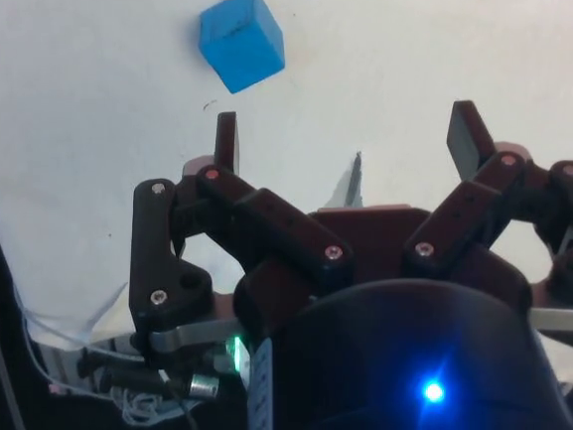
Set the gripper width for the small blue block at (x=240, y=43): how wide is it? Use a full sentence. The width across the small blue block at (x=240, y=43) works out to 6.4 centimeters.
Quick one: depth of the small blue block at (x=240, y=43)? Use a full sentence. The range from the camera to the small blue block at (x=240, y=43) is 44.1 centimeters.
